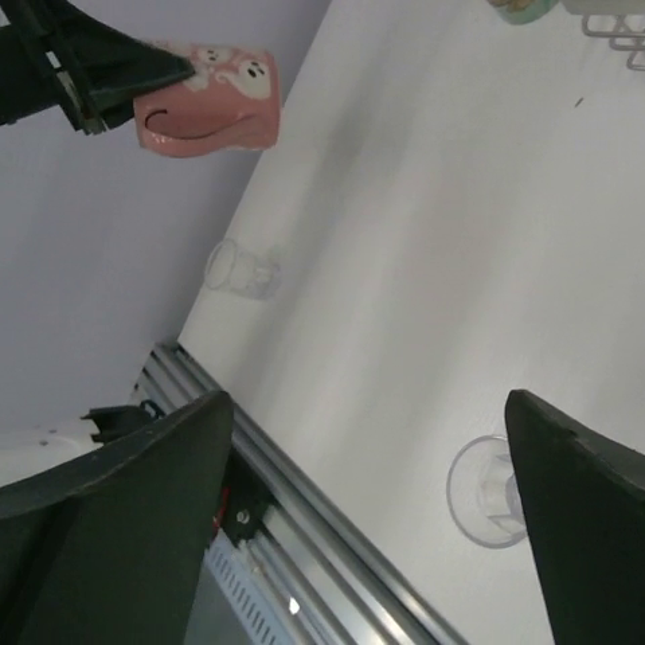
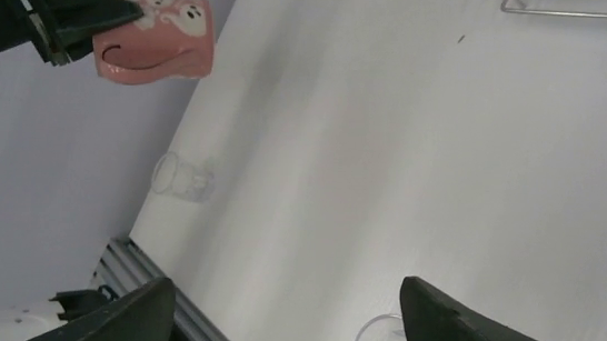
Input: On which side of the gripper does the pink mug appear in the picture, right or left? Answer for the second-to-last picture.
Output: left
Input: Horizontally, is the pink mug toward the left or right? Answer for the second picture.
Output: left
